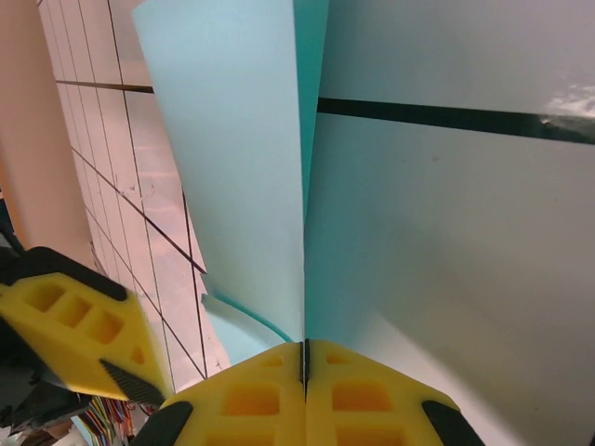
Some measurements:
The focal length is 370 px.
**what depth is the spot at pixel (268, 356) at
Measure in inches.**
3.2 in

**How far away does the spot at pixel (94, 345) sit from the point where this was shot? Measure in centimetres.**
12.0 cm

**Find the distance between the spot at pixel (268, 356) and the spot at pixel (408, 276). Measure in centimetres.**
4.0 cm

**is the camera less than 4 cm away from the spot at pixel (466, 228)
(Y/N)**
N

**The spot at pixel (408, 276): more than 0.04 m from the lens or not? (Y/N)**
Y

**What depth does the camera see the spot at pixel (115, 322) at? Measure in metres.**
0.130 m

